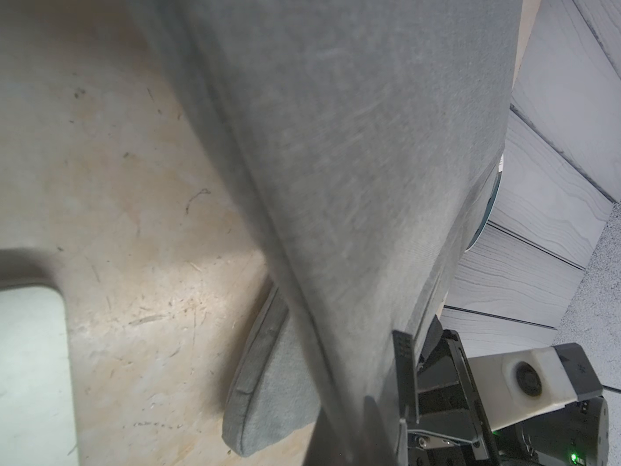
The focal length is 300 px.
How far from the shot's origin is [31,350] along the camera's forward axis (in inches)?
5.13

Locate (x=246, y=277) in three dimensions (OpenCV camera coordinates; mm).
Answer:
(-43, 29, 211)

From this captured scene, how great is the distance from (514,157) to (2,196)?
0.687 m

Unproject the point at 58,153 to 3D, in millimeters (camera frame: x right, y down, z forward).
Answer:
(-95, -28, 122)

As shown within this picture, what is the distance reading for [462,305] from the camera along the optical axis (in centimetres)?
66.2

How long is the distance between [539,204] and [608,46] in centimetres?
26.3

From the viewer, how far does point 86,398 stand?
16.1 cm

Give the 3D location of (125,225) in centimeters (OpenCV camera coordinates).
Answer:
(-8.6, -0.3, 14.7)

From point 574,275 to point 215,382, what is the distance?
2.157 feet

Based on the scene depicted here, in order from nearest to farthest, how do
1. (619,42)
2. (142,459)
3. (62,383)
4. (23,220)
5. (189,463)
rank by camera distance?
(23,220) < (62,383) < (142,459) < (189,463) < (619,42)

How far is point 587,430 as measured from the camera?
0.197 metres

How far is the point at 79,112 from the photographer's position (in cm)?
12.2

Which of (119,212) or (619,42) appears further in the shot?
(619,42)

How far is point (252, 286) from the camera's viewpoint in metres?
0.218

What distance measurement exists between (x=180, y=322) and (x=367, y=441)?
14.8cm

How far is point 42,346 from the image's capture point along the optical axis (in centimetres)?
13.3

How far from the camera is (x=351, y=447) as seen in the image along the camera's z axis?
2.69 inches

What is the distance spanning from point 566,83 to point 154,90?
0.662 meters

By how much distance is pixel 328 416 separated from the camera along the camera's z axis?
75mm

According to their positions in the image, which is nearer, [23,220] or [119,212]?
[23,220]

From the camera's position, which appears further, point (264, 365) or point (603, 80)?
point (603, 80)

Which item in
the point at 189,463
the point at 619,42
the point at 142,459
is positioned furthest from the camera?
the point at 619,42

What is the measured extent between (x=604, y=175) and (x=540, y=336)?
0.317m
